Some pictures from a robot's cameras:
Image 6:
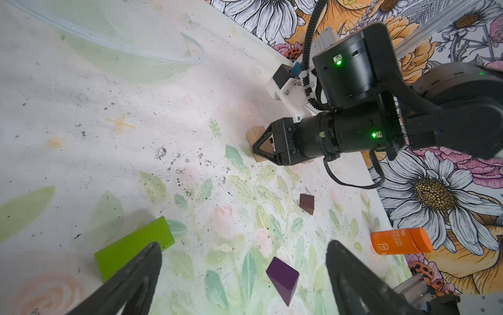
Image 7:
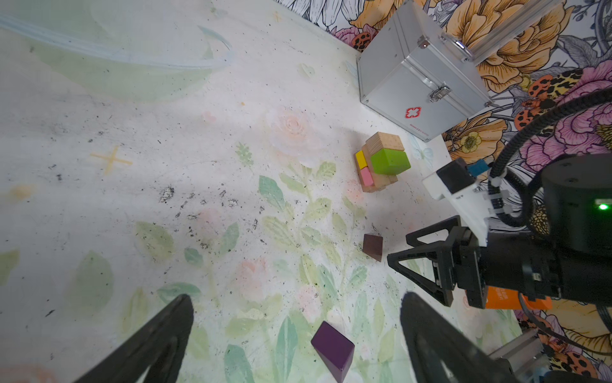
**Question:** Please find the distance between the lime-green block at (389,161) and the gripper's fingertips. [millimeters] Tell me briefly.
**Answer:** 296 mm.

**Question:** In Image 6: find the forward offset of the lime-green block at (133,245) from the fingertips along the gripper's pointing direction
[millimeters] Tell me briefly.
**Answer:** Looks like 52 mm.

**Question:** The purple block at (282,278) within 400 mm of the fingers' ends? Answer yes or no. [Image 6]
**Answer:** yes

